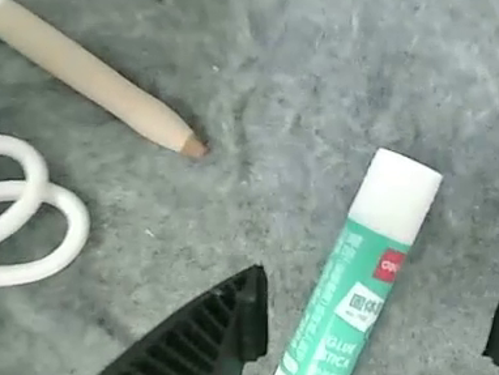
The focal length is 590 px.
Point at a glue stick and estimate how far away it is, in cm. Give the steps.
Pixel: (397, 192)
Edge pixels: (319, 280), (380, 308)
Span in the image = √((380 - 319)² + (308 - 280)²) = 67 px
Physical span ≈ 1.9 cm
Distance from the camera = focal length × physical span / span in the image = 590 × 1.9 / 67 = 16.7 cm
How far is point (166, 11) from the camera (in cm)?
18.1
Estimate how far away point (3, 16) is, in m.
0.17
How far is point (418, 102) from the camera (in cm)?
18.2
